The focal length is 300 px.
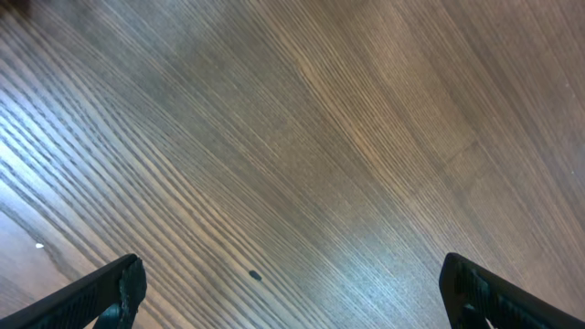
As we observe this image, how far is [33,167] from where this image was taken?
212 millimetres

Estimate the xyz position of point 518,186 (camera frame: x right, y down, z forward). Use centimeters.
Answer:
(23.5, 2.2, 30.6)

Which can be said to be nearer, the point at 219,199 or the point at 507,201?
the point at 219,199

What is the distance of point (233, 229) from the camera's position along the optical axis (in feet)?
0.825

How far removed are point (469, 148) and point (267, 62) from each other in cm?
20.8

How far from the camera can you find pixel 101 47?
0.680 ft

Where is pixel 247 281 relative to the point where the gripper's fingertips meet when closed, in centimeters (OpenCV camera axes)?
(-4.0, 6.9, 16.7)

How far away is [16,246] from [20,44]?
146 mm

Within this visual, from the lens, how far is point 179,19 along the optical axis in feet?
0.703

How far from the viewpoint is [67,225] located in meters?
0.224

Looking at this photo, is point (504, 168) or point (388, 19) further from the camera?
point (504, 168)

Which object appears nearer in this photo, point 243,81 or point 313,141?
point 243,81

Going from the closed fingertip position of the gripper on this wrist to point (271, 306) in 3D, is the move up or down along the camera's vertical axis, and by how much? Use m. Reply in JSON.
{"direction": "down", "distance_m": 0.096}

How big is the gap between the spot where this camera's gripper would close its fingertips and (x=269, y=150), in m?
0.158

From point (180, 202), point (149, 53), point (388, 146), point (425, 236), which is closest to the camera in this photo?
point (149, 53)

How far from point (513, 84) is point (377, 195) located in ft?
0.558

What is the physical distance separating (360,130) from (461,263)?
0.604 feet

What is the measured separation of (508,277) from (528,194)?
9.6 centimetres

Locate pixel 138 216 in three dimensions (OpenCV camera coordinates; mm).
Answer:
(-122, 40, 233)

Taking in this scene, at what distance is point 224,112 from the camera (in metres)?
0.233

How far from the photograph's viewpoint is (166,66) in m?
0.218

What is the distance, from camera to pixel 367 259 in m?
0.284

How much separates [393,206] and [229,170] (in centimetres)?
15.5

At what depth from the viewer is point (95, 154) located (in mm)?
219

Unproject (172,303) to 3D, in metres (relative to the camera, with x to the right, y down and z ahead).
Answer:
(-0.104, 0.119, 0.253)

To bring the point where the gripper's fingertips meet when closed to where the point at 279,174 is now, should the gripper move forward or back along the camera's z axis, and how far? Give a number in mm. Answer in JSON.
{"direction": "forward", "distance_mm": 155}

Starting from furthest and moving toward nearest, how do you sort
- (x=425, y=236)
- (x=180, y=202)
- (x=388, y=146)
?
1. (x=425, y=236)
2. (x=388, y=146)
3. (x=180, y=202)
